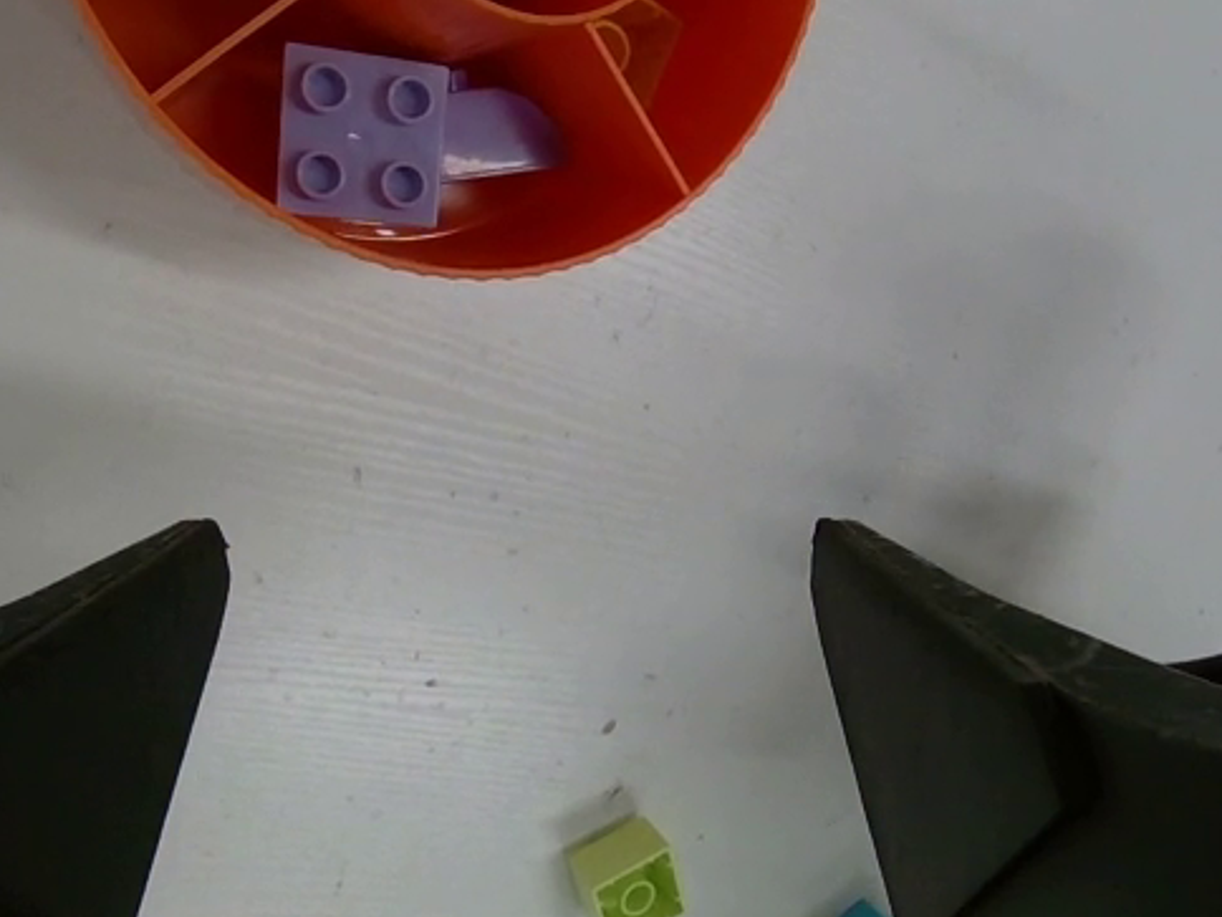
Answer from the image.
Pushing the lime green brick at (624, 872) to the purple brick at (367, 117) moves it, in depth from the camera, closer
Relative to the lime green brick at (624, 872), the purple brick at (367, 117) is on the left in the image.
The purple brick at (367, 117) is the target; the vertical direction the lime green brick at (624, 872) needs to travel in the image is up.
